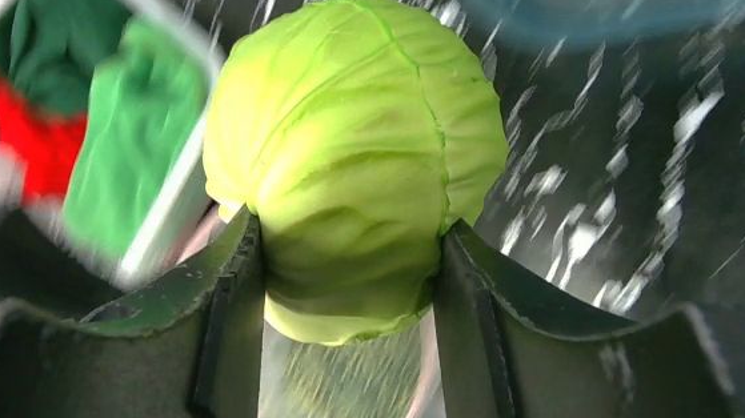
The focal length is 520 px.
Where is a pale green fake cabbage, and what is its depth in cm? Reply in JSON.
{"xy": [353, 131], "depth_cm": 12.8}
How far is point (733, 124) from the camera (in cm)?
32.7
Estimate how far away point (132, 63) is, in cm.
44.4
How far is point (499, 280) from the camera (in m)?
0.102
